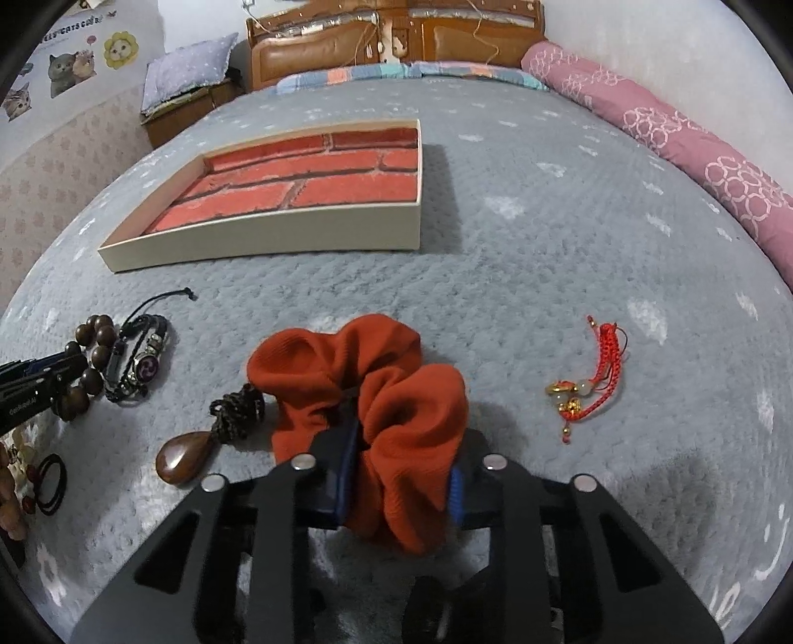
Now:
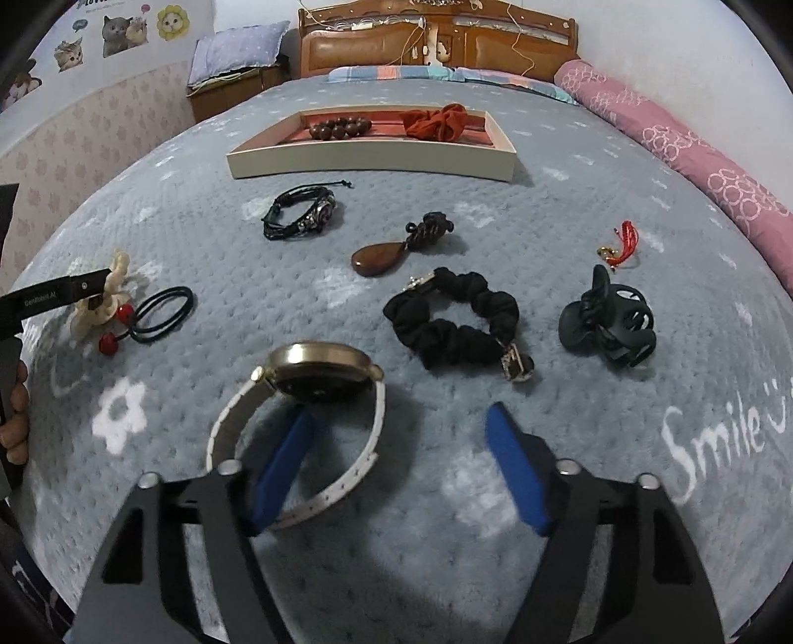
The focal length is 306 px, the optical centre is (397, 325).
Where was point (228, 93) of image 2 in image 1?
[180, 116]
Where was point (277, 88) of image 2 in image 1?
[226, 107]
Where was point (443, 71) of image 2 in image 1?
[398, 68]
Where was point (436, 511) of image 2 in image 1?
out of view
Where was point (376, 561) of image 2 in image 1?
out of view
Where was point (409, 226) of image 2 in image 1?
[216, 403]
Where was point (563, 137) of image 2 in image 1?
[526, 136]
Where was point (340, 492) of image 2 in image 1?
out of view
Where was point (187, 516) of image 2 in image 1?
on the gripper
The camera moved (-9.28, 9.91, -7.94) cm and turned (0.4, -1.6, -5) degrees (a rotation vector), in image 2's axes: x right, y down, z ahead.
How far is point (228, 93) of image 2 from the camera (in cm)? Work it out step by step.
Match in image 1: (180, 116)
Lens distortion: too large to triangulate
Depth ~ 125.9 cm
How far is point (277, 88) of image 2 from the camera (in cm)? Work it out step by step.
Match in image 1: (226, 107)
Lens distortion: too large to triangulate
Depth ~ 110.2 cm
